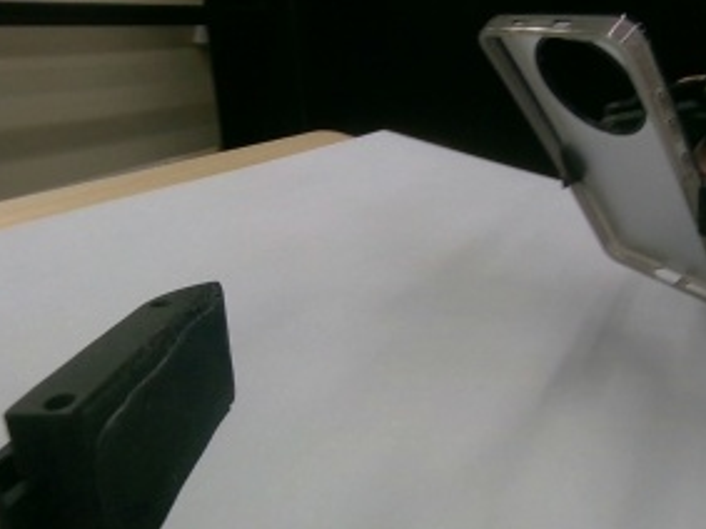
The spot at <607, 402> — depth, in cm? roughly 27 centimetres
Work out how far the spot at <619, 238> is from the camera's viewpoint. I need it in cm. roughly 29 centimetres
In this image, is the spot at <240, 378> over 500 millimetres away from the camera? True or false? false
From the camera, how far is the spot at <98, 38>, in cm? roughly 158 centimetres
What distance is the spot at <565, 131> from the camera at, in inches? roughly 10 inches
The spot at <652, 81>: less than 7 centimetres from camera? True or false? false
